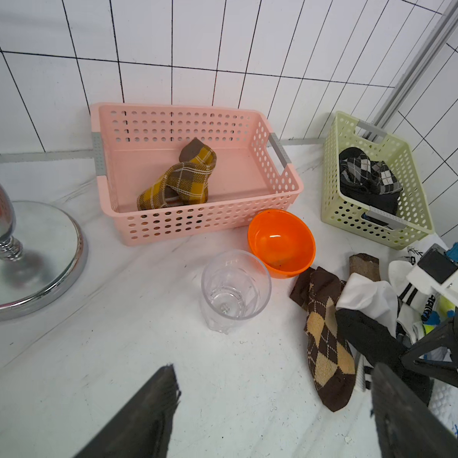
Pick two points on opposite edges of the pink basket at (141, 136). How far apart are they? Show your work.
Actual size ≈ 22.3 cm
Edges: (189, 106), (206, 232)
Size in pixels = sqrt((206 - 189)^2 + (232 - 106)^2) = 127 px
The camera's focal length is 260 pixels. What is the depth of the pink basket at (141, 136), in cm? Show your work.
Distance from the camera = focal length * actual size / size in pixels = 260 * 22.3 / 127 = 45.7 cm
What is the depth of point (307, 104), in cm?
61.5
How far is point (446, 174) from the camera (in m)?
0.65
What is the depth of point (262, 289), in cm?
32.0
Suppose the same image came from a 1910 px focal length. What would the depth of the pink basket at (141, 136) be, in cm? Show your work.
Distance from the camera = focal length * actual size / size in pixels = 1910 * 22.3 / 127 = 335.4 cm
